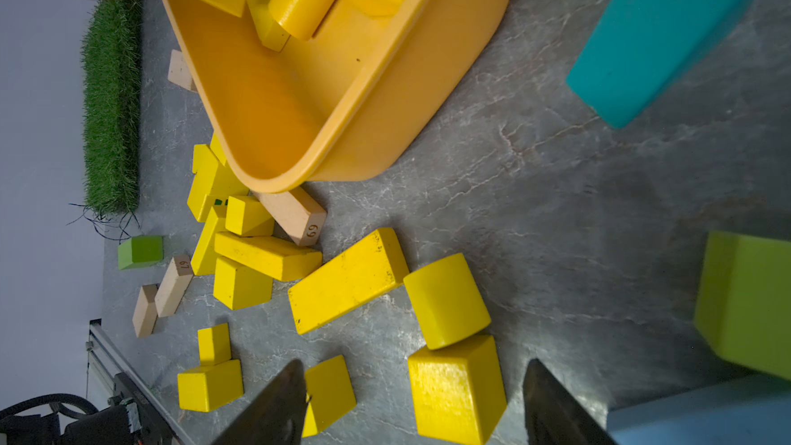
### Were the wrist camera rolled upside down about its lens axis, would the yellow block @ x=368, y=270 show up to the left or right of the smaller cube @ x=210, y=386?
left

### From the camera's view, would pushing the yellow cube @ x=452, y=313 on its right side make it slide toward the smaller cube @ x=210, y=386?
yes

### Which of the yellow block @ x=368, y=270 or the smaller cube @ x=210, y=386 sits with a smaller gap to the image's lower border?
the smaller cube

### If rows were numbered upward starting from the bottom edge, which of the smaller cube @ x=210, y=386 or the yellow block @ x=368, y=270 would be in a higher-numbered row?
the yellow block

### In a depth map from this camera where larger values mean farther, would the yellow cube @ x=452, y=313 have a larger value than the smaller cube @ x=210, y=386?
no

